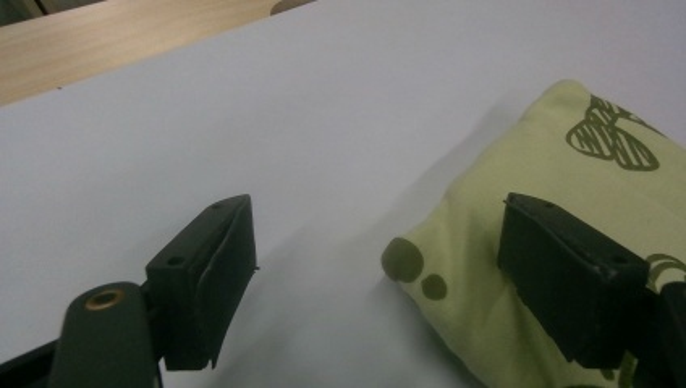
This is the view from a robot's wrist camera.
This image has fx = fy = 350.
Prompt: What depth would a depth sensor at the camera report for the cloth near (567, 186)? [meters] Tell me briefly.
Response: Looks like 0.112 m.

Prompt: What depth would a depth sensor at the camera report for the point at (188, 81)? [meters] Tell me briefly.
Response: Looks like 0.159 m.

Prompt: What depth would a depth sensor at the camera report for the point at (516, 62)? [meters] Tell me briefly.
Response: Looks like 0.200 m.

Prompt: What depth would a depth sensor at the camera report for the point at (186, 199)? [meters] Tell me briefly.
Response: Looks like 0.126 m.

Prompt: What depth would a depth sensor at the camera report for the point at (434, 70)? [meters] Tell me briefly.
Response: Looks like 0.186 m.

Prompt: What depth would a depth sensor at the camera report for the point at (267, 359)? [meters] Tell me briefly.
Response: Looks like 0.101 m.

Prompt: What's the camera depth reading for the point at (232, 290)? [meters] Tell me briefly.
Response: Roughly 0.081 m.

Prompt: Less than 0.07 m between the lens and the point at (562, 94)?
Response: no

